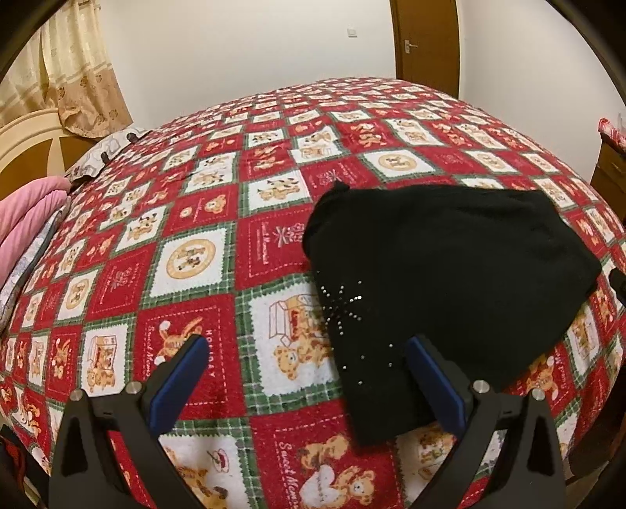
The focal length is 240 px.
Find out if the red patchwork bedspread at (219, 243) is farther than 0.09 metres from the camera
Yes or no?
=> Yes.
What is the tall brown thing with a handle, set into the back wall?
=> A door
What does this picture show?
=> A two-fingered gripper is held over a bed with a red patchwork teddy bear cover, where a folded black garment with shiny studs is lying.
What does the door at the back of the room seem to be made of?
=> It seems to be made of wood.
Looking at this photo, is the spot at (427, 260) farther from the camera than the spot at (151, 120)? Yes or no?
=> No.
